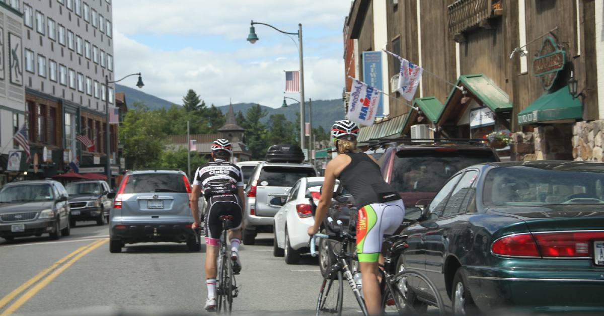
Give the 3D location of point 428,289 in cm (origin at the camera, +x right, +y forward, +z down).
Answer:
(87, 555, 90)

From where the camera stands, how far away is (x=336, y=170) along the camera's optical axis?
671 cm

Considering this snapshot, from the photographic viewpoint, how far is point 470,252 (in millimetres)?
5977

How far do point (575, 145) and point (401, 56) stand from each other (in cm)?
1512

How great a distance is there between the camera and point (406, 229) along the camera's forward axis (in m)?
8.30

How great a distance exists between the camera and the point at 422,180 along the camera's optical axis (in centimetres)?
1000

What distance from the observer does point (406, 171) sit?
998cm

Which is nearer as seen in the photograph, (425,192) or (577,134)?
(425,192)

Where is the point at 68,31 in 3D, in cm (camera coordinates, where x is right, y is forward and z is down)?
(-1864, 6444, -1005)

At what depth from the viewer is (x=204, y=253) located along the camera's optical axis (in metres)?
16.2

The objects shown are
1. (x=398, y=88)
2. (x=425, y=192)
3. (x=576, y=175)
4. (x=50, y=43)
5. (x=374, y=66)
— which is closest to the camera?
(x=576, y=175)

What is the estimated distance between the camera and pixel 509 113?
20875 mm

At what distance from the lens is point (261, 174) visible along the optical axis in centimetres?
1878

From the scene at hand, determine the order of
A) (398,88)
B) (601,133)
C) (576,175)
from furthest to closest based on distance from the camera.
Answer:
(398,88) > (601,133) > (576,175)

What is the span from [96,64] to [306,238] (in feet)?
210

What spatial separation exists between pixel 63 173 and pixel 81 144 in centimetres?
1044

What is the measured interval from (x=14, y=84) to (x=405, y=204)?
142 ft

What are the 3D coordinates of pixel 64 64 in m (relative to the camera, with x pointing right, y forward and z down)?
(-18.40, 62.53, -7.26)

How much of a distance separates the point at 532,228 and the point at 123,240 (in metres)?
11.9

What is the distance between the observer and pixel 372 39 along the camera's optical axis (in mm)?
38844

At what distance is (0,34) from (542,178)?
44274 mm

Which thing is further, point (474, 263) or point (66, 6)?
point (66, 6)

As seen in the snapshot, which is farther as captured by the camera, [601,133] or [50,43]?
[50,43]
